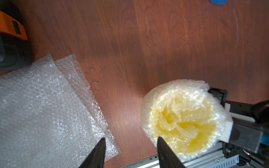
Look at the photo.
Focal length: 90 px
[request] Along the gripper's pointing direction, would the bubble wrap seen at x=147, y=104 lie beyond a 11 centimeters advance? Reply YES or NO.
[reply] NO.
[request] What planar nudge makes the fingers point straight at the bubble wrap seen at x=147, y=104? Give it in centimetres. Leave out the unit. Positive means right and up.
[reply] (+2.1, +0.2)
